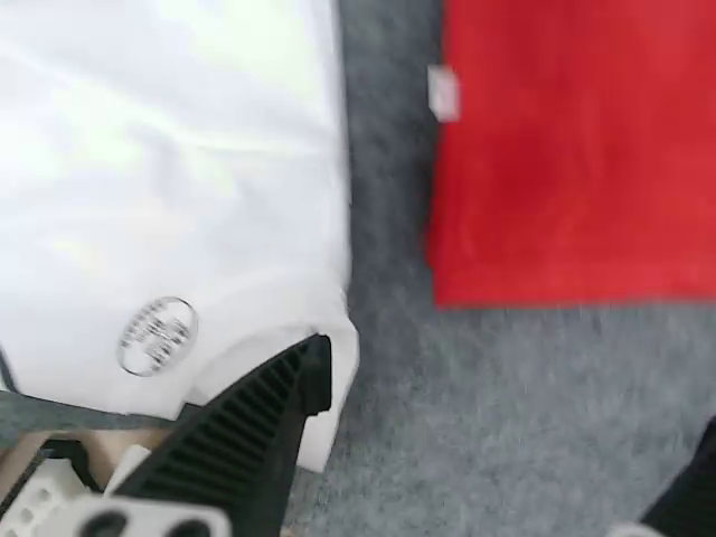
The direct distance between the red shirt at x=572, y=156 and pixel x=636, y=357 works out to 11.8 cm.
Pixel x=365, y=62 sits 20.8 cm from the camera.
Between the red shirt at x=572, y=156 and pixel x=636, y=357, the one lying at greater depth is pixel x=636, y=357.
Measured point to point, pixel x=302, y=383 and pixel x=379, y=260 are 11.7 cm apart.
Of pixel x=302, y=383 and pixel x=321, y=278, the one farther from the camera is pixel x=321, y=278.
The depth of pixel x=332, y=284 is 22.3 cm.
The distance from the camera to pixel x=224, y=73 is 19.9 cm.
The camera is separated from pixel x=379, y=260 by 22.5 cm.
